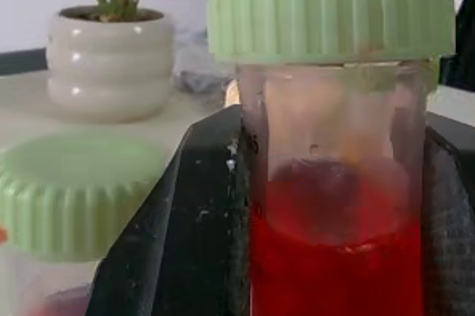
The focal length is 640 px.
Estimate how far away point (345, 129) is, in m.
0.08
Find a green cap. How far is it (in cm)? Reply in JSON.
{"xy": [332, 13], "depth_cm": 7.3}
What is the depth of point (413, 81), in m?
0.08
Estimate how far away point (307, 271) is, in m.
0.08
